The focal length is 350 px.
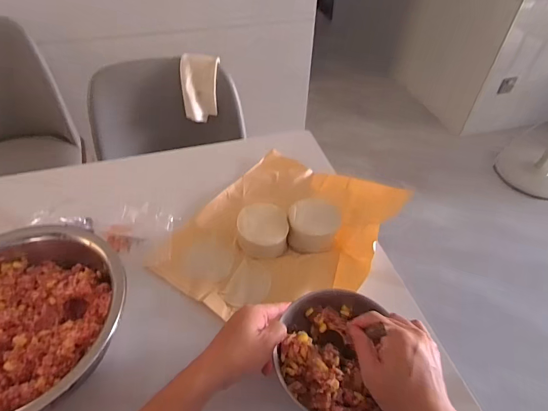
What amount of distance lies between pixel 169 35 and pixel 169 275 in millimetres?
1306

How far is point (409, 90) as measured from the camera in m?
2.475

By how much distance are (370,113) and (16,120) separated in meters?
2.221

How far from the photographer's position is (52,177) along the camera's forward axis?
0.742 meters

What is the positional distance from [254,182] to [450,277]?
1.372 m

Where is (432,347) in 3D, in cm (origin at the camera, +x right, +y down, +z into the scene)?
(17.0, 15.3, 37.9)

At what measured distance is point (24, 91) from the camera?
120.0 cm

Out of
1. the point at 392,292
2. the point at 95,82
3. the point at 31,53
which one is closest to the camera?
the point at 392,292

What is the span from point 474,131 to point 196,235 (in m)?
2.140

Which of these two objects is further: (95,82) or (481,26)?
(481,26)

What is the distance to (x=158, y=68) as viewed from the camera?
0.901 metres

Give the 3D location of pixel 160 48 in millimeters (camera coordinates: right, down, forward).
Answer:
(-501, -691, 1555)

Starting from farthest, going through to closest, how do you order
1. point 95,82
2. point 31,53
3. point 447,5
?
1. point 447,5
2. point 31,53
3. point 95,82

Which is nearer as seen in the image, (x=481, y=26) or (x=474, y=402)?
(x=474, y=402)

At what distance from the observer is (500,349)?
142.0 cm

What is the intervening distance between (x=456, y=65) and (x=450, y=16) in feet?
1.121

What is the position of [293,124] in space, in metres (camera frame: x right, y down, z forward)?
(0.095, -0.392, 1.710)

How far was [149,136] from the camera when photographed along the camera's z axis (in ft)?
3.189

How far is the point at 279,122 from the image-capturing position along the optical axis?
176.0 cm

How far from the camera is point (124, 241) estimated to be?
0.623 m

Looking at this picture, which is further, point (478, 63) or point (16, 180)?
point (478, 63)

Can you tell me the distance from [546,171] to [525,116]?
0.308 metres

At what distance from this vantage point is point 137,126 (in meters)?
0.952
